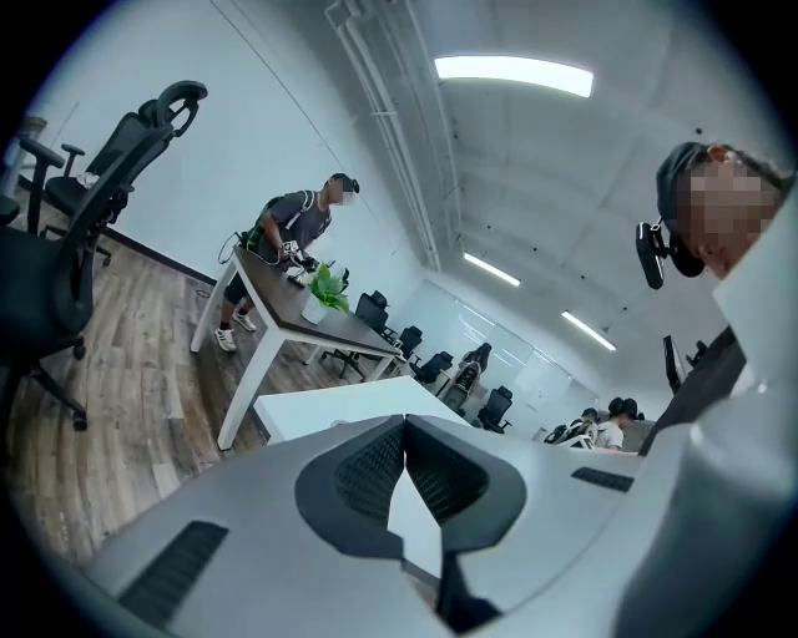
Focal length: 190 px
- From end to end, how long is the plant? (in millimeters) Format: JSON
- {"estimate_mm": 184}
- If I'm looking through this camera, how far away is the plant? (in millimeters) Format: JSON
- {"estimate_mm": 708}
